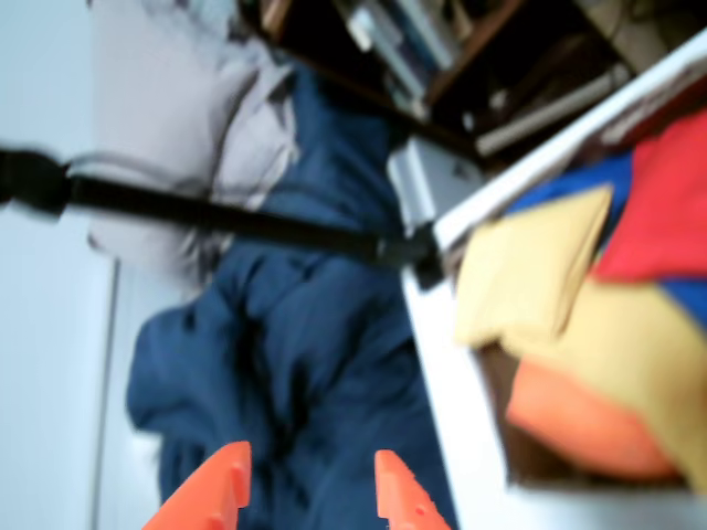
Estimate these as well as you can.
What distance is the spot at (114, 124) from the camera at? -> Roughly 84.8 cm.
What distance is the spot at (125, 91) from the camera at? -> Roughly 82.4 cm.
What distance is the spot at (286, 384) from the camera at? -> Roughly 47.6 cm.
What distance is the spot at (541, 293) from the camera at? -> Roughly 15.7 cm.
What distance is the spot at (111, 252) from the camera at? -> Roughly 91.6 cm.
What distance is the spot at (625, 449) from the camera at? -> Roughly 14.1 cm.
